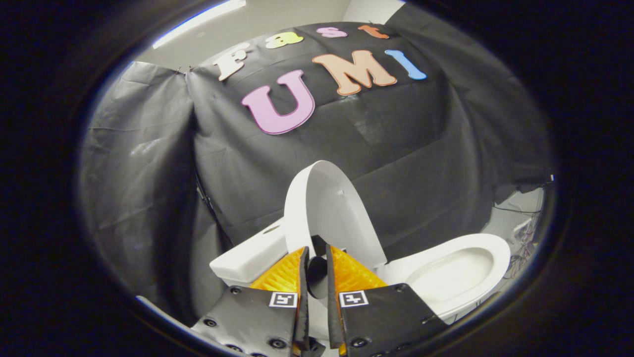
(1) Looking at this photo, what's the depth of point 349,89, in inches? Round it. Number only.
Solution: 22
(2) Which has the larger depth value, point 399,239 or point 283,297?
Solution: point 399,239
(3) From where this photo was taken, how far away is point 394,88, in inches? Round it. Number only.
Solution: 22
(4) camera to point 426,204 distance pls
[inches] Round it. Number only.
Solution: 24
